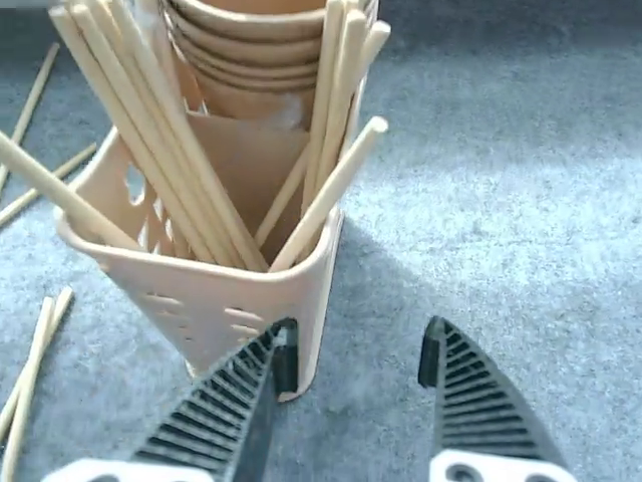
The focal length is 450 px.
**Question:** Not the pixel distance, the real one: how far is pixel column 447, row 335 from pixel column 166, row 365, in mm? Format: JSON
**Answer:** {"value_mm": 195}

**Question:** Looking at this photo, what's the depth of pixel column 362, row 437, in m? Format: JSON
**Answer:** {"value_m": 0.244}

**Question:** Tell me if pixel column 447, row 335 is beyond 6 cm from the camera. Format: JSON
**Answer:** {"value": true}

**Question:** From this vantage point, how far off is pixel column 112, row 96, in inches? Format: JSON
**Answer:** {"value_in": 5.8}

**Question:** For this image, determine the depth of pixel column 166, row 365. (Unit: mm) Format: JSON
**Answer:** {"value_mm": 261}

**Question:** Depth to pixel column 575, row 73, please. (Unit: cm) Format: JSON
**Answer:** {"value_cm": 40.9}

